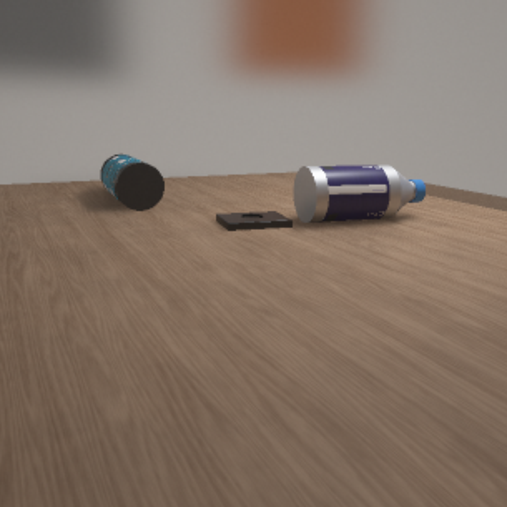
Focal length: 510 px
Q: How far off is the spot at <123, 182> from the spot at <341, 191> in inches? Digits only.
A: 10.7
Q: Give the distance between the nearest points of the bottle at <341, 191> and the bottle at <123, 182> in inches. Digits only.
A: 6.6
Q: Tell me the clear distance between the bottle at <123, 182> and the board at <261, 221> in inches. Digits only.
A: 3.8
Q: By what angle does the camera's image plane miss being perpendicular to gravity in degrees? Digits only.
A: 74
